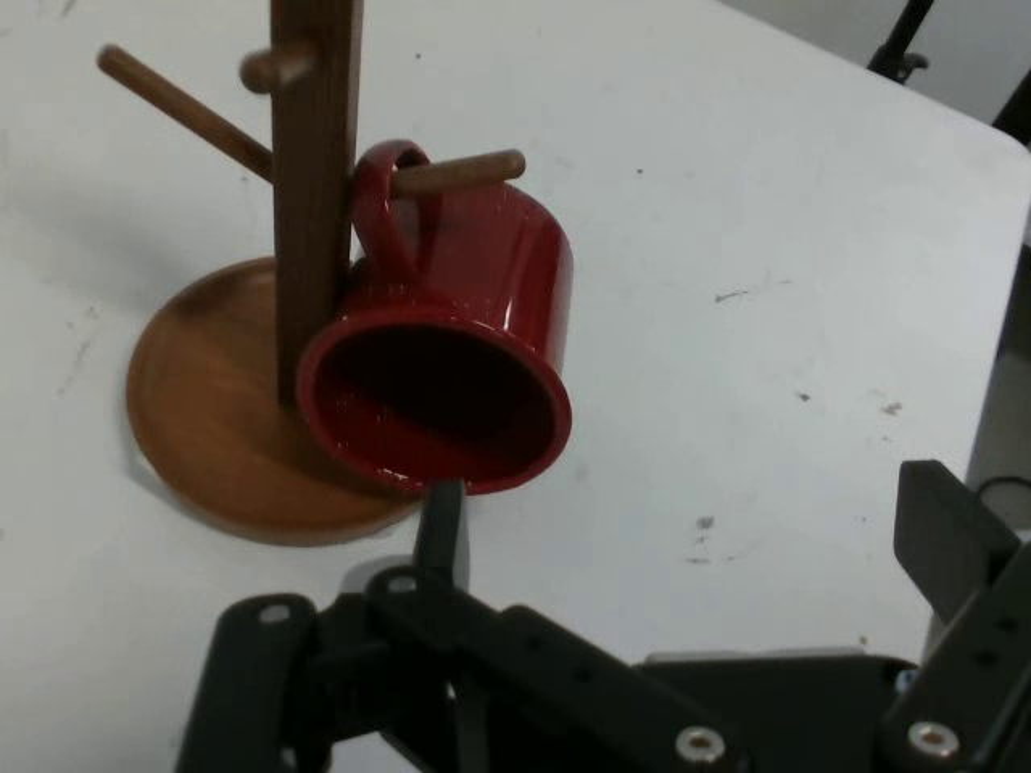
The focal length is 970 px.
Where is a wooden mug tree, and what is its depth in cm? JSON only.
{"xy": [219, 430], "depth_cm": 40.1}
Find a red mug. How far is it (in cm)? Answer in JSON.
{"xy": [430, 382], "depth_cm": 39.6}
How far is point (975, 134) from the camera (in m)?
0.669
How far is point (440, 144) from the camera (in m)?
0.550
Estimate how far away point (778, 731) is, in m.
0.103
